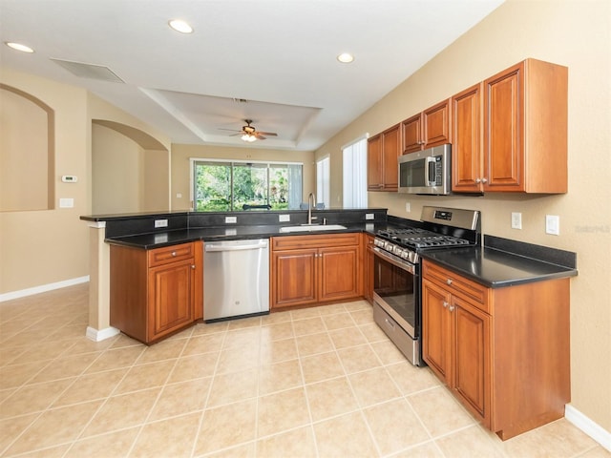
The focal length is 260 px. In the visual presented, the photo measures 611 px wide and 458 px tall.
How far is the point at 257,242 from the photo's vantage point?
8.82ft

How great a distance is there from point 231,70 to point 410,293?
2.87m

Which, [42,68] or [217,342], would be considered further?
[42,68]

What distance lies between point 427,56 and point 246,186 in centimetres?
587

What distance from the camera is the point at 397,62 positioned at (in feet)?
8.65

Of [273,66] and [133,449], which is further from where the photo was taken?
[273,66]

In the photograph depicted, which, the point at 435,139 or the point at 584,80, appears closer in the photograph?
the point at 584,80

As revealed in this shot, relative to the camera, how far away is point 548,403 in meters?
1.43

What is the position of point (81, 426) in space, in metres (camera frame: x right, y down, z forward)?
(-1.24, 1.10, 1.45)

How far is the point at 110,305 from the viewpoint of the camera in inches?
94.8

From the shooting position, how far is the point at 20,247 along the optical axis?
334 centimetres

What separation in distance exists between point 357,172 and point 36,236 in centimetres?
476

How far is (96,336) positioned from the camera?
2334mm

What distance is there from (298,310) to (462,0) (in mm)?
3005

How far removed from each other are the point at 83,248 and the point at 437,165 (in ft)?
15.6

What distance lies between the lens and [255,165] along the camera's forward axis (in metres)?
7.65

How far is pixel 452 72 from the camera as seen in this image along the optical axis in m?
2.31

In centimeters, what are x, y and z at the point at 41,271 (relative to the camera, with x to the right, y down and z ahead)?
(-353, 57, 350)

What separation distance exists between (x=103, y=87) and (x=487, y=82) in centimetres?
435

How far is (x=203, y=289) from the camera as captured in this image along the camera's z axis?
2.61 meters

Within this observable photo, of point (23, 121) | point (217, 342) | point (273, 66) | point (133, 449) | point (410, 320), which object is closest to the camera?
point (133, 449)

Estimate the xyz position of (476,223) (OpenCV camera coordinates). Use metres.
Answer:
(1.37, -0.04, 2.09)

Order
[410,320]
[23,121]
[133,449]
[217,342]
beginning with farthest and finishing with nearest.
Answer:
[23,121], [217,342], [410,320], [133,449]
